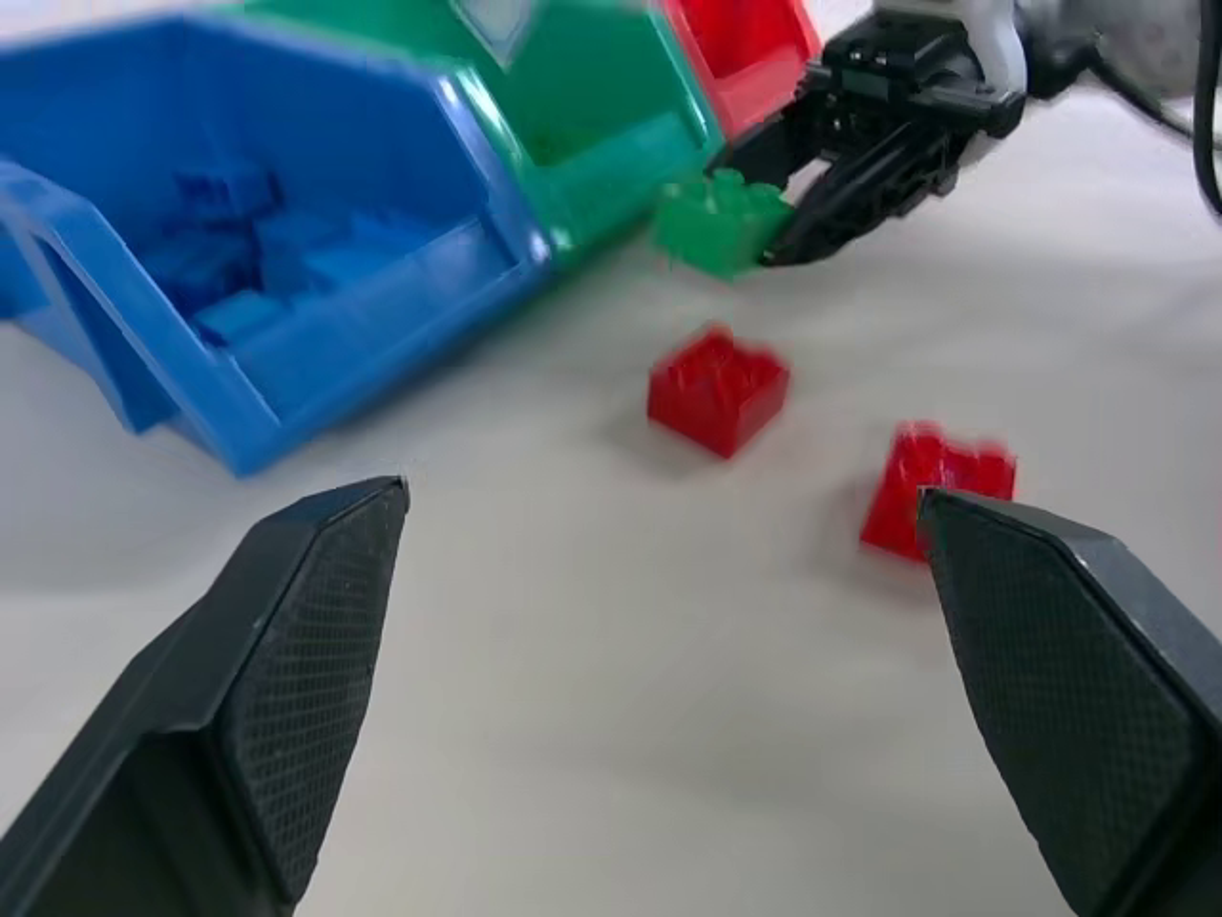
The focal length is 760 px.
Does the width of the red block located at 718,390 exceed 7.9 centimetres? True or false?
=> False
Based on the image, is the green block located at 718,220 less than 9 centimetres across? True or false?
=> True
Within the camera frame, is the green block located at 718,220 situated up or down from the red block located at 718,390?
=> Up
